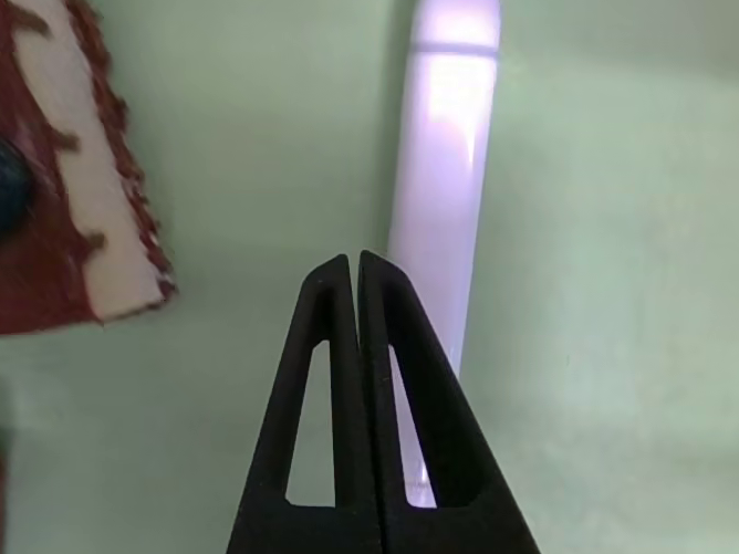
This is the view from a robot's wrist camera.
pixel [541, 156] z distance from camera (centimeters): 15.3
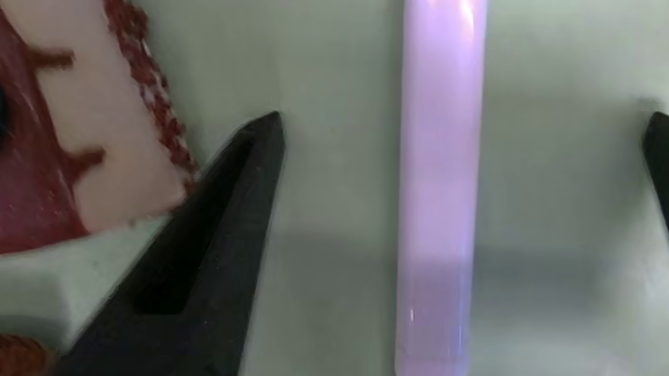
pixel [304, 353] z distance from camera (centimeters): 14.3
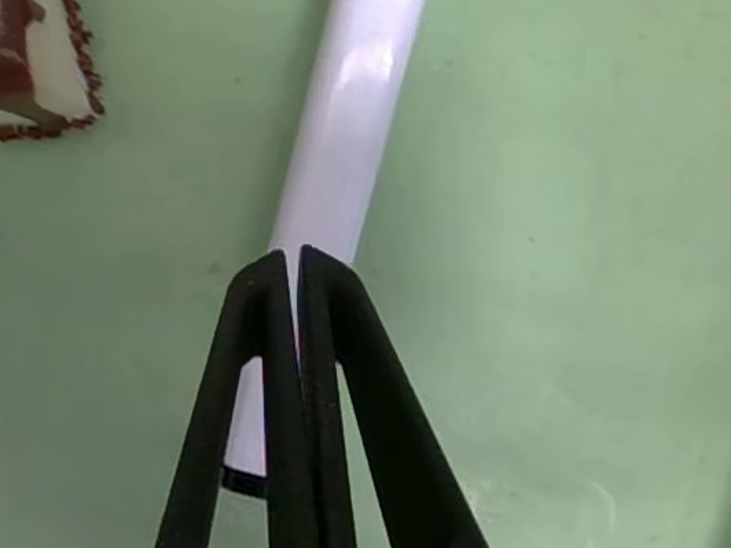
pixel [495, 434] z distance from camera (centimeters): 18.6
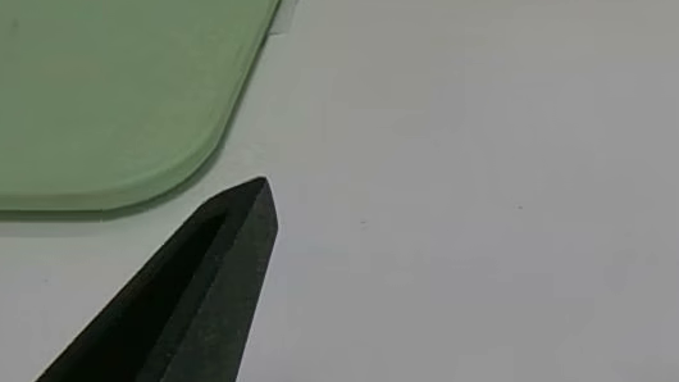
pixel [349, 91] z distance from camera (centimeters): 30.6
